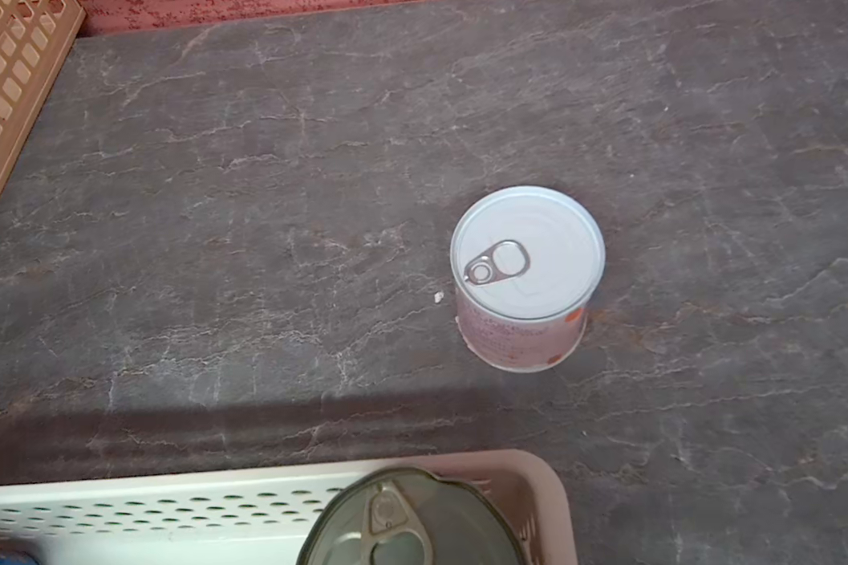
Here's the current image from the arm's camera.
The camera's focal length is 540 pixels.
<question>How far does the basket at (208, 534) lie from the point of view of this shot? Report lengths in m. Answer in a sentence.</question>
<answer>The basket at (208, 534) is at a depth of 0.280 m.</answer>
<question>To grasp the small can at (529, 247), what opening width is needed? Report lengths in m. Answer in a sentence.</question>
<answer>The span of the small can at (529, 247) from edge to edge is 0.069 m.</answer>
